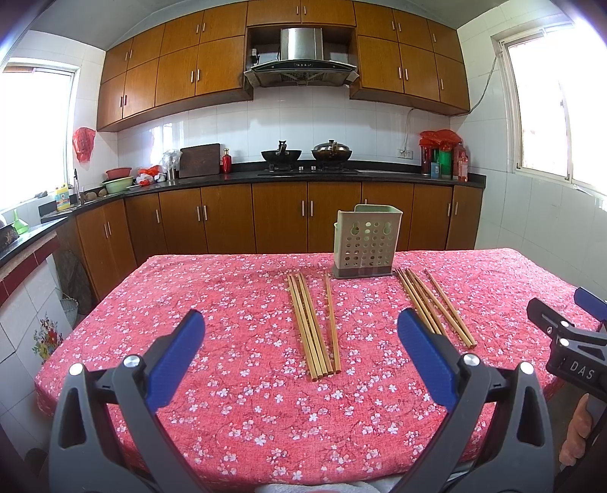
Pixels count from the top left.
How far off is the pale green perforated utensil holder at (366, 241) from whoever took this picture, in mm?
Somewhere near 454 millimeters.
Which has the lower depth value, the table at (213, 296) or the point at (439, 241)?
The closer one is the table at (213, 296).
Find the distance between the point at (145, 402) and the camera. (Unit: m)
It's 0.046 meters away.
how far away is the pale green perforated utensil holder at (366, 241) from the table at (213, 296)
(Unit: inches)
I'd say 12.5 inches.
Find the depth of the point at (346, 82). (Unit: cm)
Around 168.6 centimeters.
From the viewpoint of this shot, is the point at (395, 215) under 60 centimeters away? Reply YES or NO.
YES
